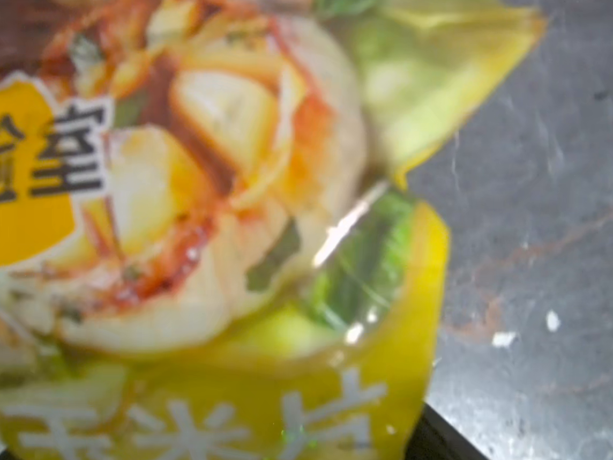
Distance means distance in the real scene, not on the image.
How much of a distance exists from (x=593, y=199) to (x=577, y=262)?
1.7 centimetres

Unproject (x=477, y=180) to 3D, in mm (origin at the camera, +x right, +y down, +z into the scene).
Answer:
(47, -13, 114)

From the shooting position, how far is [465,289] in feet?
0.39

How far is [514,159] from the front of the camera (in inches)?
4.49

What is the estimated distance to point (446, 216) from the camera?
4.52 inches

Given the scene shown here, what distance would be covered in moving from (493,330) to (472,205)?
3.6 cm

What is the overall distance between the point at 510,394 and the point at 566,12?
10.3 cm

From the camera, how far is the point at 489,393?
0.12m

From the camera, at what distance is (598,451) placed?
128 mm

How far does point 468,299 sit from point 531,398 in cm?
3.5

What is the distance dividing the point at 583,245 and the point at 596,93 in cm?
3.9

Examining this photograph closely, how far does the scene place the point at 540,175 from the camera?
0.379 feet

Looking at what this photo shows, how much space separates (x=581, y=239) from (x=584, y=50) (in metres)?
0.05

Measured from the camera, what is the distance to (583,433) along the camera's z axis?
12.7cm

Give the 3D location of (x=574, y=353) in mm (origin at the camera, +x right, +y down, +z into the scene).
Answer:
(77, 34, 123)

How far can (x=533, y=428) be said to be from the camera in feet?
0.41

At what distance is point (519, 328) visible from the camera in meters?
0.12

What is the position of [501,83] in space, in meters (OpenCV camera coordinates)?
(0.052, -0.038, 0.111)
